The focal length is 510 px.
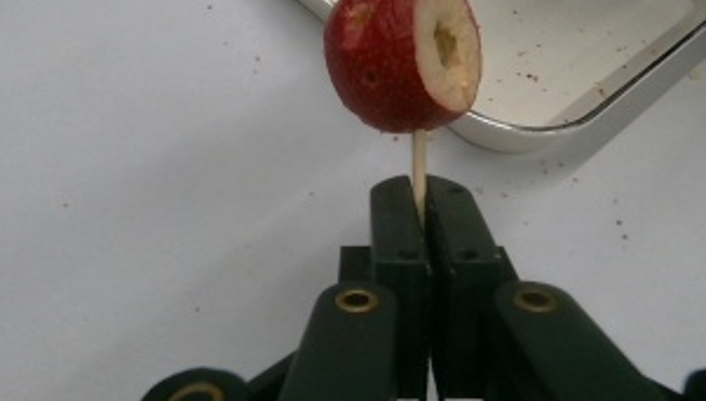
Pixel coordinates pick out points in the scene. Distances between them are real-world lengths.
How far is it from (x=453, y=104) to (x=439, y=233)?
0.067 feet

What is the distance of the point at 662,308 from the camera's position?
0.438 feet

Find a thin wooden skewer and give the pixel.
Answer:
(418,155)

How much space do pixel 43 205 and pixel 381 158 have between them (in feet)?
0.319

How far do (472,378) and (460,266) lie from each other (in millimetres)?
17

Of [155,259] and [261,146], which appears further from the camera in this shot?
[261,146]

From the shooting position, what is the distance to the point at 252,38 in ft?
0.602

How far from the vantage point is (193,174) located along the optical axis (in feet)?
0.492

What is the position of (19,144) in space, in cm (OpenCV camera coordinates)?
(-10.0, -1.7, 15.4)

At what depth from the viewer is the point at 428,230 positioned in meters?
0.088

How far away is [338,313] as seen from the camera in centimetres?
6.8

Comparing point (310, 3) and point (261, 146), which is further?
point (310, 3)

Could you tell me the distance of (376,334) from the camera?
0.208ft

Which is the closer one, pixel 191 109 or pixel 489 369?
pixel 489 369

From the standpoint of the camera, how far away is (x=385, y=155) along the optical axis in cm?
15.7

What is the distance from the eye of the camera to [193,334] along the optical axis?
125 mm

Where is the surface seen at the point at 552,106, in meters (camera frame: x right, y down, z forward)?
(0.067, -0.032, 0.168)

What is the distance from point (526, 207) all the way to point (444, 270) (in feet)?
0.270
